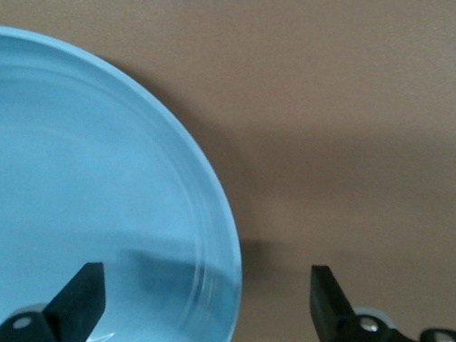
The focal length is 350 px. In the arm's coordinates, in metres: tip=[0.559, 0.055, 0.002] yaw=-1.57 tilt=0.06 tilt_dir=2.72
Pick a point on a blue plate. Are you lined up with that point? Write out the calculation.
Blue plate: pixel (58, 198)
Going straight down, the gripper lands at: (210, 273)
Error right in the picture ≈ -0.071 m
Error up in the picture ≈ 0.035 m
Picture right, in the arm's axes = (cos(yaw), sin(yaw)) = (cos(-1.57), sin(-1.57)) = (0.001, -1.000)
Picture up, in the arm's axes = (-sin(yaw), cos(yaw)) = (1.000, 0.001)
Move = error right · picture right + error up · picture up = -0.071 · (0.001, -1.000) + 0.035 · (1.000, 0.001) = (0.035, 0.071) m
New position = tip + move = (0.559, 0.055) + (0.035, 0.071) = (0.594, 0.126) m
Length of the move = √(0.035² + 0.071²) = 0.079 m
Lined up (within 0.02 m)? 0.079 ≥ 0.02, so no
